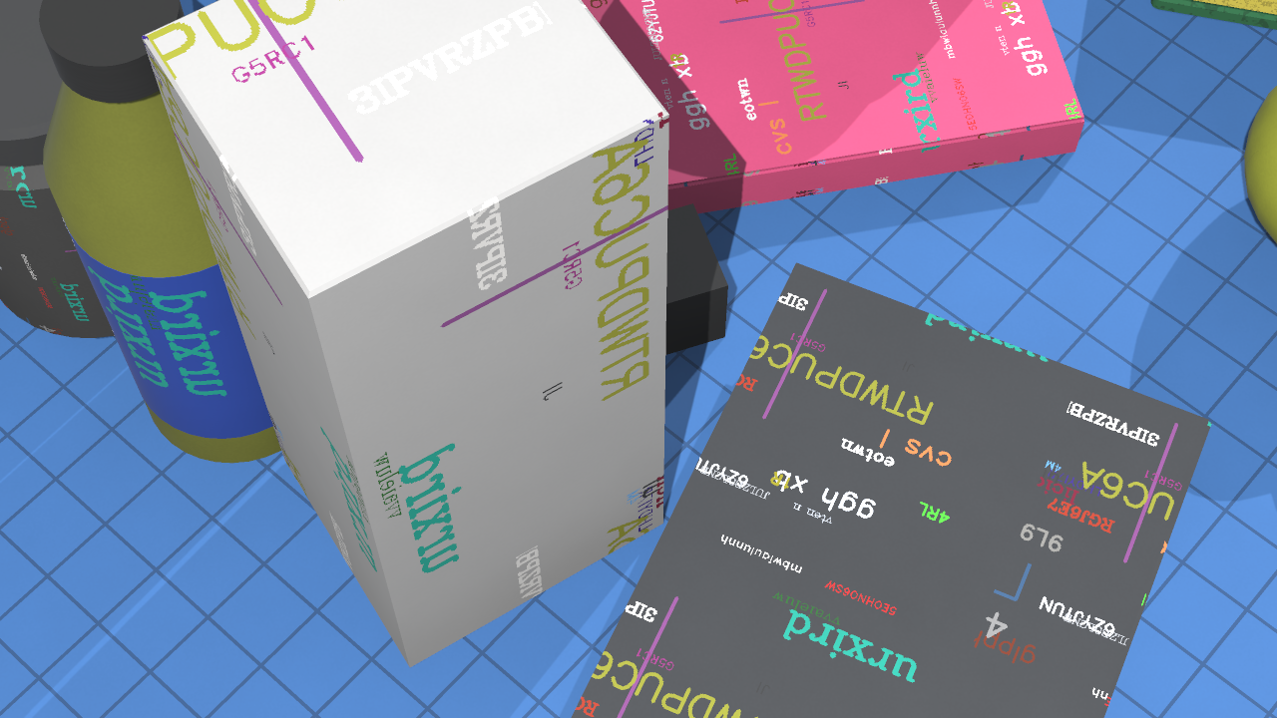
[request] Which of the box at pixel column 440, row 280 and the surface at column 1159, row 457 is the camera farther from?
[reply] The surface at column 1159, row 457.
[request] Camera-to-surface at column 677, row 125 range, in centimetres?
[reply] 61.9 cm.
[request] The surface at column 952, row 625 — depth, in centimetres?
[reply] 53.6 cm.
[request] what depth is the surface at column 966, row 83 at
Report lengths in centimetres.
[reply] 62.6 cm.
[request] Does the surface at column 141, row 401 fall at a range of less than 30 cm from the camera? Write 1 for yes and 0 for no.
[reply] 0
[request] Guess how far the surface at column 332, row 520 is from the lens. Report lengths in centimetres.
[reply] 54.6 cm.
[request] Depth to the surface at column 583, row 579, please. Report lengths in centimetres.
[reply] 56.7 cm.
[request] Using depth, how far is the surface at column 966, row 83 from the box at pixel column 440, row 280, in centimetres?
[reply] 26.5 cm.
